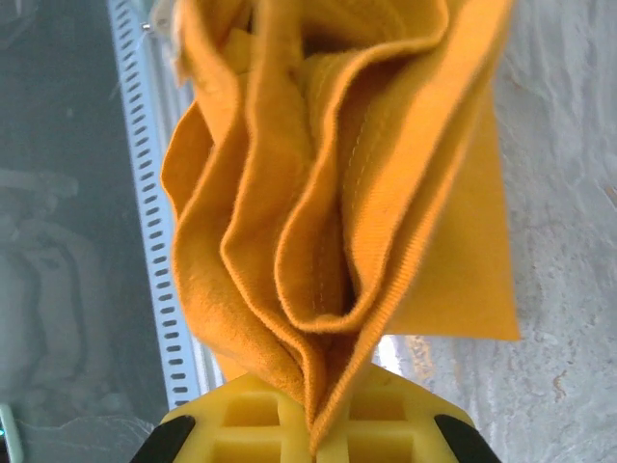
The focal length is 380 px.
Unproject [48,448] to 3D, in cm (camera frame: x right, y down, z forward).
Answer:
(-28.3, 23.4, 40.5)

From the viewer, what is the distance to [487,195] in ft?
0.62

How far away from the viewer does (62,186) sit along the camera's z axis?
0.40m

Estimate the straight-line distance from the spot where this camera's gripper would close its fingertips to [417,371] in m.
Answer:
0.14

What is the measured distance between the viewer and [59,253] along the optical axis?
0.40 metres

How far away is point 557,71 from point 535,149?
39mm

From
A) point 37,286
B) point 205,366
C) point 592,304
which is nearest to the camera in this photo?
point 592,304

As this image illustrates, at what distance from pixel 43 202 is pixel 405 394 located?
0.48 m

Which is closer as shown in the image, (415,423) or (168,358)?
(415,423)

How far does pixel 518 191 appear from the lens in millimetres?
192

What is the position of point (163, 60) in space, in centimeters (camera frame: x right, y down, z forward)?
(-12.9, -15.1, 32.8)

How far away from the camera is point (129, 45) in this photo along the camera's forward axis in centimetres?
35.2

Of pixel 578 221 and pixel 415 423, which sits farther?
pixel 578 221

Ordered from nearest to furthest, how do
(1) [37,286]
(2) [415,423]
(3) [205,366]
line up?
1. (2) [415,423]
2. (3) [205,366]
3. (1) [37,286]

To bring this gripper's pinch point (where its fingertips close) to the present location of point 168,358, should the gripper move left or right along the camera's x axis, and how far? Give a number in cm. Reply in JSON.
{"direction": "left", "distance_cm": 12.1}

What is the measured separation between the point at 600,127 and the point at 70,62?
0.47 metres

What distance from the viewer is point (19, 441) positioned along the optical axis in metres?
0.43

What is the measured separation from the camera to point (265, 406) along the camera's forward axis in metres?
0.07

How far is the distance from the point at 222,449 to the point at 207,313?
0.080ft

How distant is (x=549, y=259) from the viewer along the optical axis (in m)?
0.18

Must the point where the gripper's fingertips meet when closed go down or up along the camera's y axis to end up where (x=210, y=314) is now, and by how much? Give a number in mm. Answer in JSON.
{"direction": "up", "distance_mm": 19}

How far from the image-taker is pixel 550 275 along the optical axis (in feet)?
0.60

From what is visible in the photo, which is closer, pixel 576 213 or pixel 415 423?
pixel 415 423

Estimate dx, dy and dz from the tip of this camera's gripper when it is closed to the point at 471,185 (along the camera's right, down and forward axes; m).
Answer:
(0.080, -0.059, 0.094)

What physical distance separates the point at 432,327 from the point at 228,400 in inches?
5.95

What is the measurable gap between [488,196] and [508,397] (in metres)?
0.10

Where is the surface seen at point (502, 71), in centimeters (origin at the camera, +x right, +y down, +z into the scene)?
(10.2, -8.4, 19.6)
